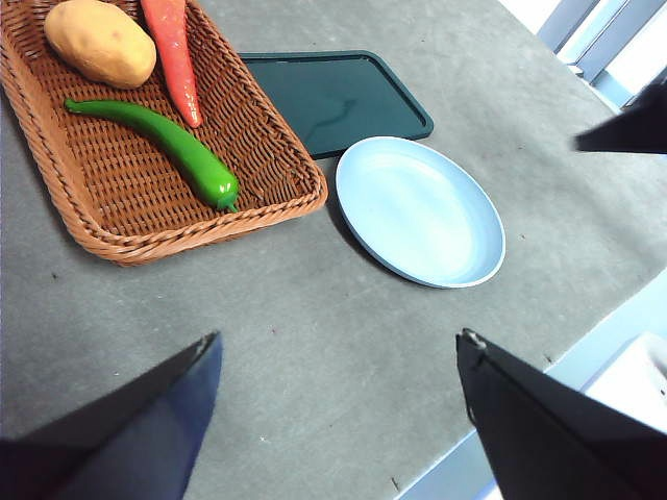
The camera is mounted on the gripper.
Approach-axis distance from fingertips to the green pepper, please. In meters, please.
0.298
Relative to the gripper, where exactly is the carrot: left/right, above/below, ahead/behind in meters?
0.154 to the left, 0.084 up, 0.360 forward
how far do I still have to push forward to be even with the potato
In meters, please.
0.315
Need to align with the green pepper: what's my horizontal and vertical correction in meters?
0.154 to the left, 0.020 up
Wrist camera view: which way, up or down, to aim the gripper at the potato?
up
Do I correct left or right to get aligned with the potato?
left
